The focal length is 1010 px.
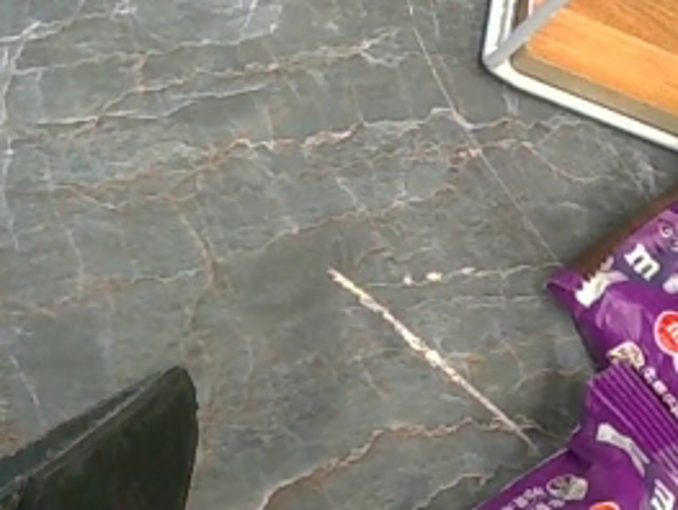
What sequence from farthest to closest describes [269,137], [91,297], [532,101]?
1. [532,101]
2. [269,137]
3. [91,297]

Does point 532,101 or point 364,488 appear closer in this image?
point 364,488

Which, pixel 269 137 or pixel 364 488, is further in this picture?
pixel 269 137

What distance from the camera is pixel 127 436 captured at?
12.7cm

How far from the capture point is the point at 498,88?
10.84 inches

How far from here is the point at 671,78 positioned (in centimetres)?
27.7

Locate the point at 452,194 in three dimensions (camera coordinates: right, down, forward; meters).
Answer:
(0.030, -0.016, 0.261)

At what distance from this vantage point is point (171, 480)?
143 millimetres

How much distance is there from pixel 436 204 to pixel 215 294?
6.2 centimetres

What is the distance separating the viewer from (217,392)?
22.8 centimetres

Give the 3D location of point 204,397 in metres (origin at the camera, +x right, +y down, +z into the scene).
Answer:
(-0.028, 0.031, 0.227)

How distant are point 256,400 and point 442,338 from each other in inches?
1.91

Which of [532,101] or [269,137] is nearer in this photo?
[269,137]

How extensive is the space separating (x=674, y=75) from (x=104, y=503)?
21.5 centimetres

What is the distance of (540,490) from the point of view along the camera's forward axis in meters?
0.224

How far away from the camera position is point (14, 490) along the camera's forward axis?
0.334 ft

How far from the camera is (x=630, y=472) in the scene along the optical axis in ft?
0.741

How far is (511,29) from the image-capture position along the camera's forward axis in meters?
0.262

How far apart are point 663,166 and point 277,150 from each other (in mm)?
114

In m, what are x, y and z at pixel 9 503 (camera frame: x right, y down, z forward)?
(-0.030, 0.023, 0.099)

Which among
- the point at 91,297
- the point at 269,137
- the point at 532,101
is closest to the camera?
the point at 91,297

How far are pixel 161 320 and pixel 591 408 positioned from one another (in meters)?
0.102

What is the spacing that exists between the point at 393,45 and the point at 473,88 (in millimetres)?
24
